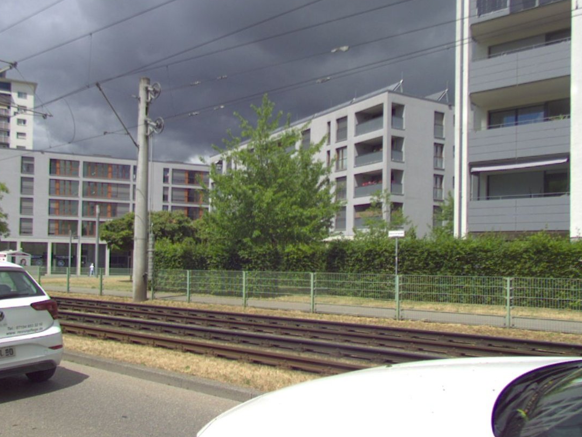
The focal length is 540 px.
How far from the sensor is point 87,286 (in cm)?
2975

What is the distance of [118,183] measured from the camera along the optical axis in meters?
77.6

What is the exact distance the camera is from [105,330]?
34.0 feet

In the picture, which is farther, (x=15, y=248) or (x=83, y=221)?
(x=83, y=221)

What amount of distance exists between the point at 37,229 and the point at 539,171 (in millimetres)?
66611

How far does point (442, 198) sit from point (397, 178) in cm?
521

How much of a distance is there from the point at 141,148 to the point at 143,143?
8.4 inches

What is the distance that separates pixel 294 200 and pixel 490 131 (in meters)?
8.56

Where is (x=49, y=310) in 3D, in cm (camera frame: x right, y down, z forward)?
(-266, 98, 565)

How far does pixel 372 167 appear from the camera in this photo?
4852cm

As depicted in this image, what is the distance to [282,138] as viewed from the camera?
68.0 ft

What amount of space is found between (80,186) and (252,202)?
6245cm

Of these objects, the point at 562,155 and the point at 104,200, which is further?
the point at 104,200

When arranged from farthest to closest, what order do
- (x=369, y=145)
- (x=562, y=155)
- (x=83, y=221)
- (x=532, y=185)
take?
(x=83, y=221) → (x=369, y=145) → (x=532, y=185) → (x=562, y=155)

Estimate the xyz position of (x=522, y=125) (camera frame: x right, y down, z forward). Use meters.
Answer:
(8.65, -3.39, 21.48)

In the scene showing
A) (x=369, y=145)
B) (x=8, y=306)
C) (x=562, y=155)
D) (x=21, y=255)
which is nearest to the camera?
(x=8, y=306)

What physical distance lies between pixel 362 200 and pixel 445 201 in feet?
25.6

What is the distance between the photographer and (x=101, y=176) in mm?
76675

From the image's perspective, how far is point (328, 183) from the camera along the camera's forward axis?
72.3 ft

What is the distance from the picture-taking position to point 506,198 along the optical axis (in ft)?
78.3

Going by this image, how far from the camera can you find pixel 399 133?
4821 cm

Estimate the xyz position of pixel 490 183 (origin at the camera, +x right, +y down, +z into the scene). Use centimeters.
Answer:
(847, -140, 2426)

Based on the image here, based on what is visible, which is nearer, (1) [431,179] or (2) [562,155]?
(2) [562,155]
